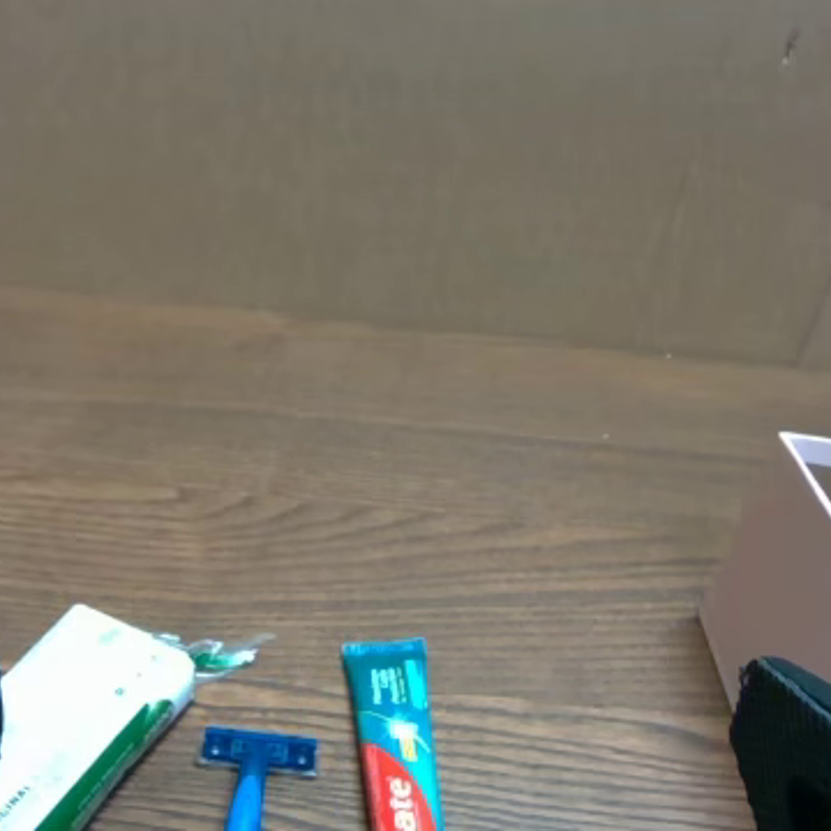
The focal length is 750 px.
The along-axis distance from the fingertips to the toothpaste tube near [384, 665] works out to 16 cm.
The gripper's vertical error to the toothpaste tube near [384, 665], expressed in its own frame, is 15 cm down.
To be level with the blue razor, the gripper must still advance 11 cm.
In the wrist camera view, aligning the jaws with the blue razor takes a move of 4 cm left and 15 cm down.
